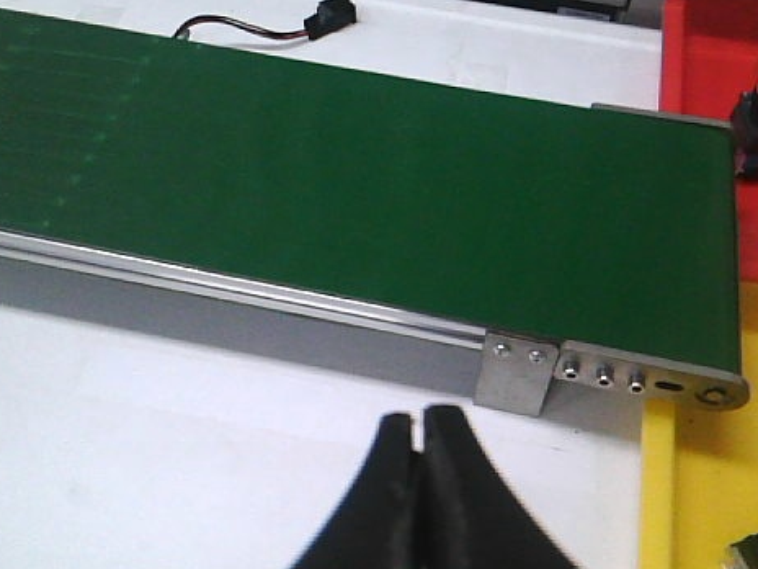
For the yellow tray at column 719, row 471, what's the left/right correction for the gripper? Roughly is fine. Roughly 14 cm right.
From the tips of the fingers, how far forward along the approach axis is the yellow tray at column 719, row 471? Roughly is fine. 23 cm.
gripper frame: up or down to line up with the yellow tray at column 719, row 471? Move the gripper down.
